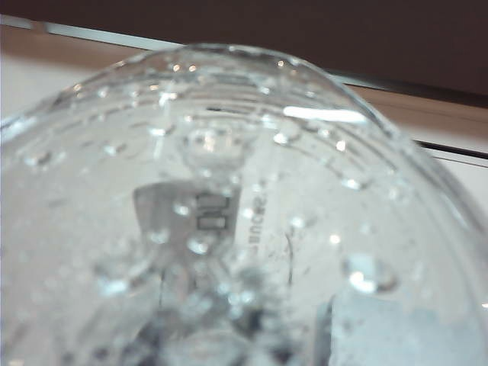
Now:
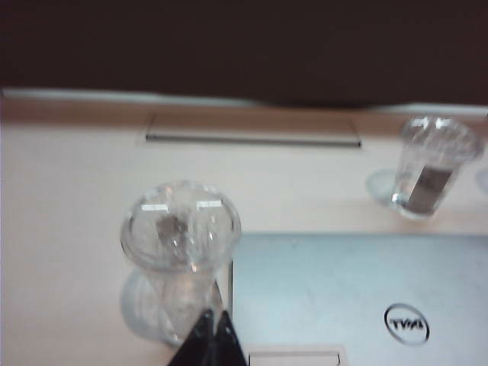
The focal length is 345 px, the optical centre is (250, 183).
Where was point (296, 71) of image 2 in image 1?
[434, 40]
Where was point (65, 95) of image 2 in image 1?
[113, 43]
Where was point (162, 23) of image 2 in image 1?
out of view
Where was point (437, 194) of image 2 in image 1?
out of view
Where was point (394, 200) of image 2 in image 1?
out of view
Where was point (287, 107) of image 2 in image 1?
[405, 95]
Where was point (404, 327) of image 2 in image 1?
out of view
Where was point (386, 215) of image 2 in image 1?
out of view
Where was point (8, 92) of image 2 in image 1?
[49, 31]
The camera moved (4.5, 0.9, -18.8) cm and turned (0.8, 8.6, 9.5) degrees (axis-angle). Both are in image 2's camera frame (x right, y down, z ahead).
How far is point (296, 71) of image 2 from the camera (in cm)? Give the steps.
Same point in image 1: (434, 40)
Lens distortion: small
Without the rotation = (434, 40) rotated by (-0.8, -8.6, -9.5) degrees = (348, 31)
Disparity in x = 348 - 296 = 52 px
Pixels from centre = 348 - 250 = 98 px
Depth = (focal length * move right - pixels from centre * move ahead) / disparity = (345 * 4.5 - 98 * (-18.8)) / 52 = (1552.5 - (-1842.4)) / 52 = 3394.9 / 52 = 65.3 cm
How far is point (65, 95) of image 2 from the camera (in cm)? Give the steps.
Same point in image 1: (113, 43)
Lens distortion: small
Without the rotation = (113, 43) rotated by (-0.8, -8.6, -9.5) degrees = (27, 68)
Disparity in x = 27 - 65 = -38 px
Pixels from centre = 27 - 250 = -223 px
Depth = (focal length * move right - pixels from centre * move ahead) / disparity = (345 * 4.5 - (-223) * (-18.8)) / (-38) = (1552.5 - 4192.4) / (-38) = -2639.9 / (-38) = 69.5 cm
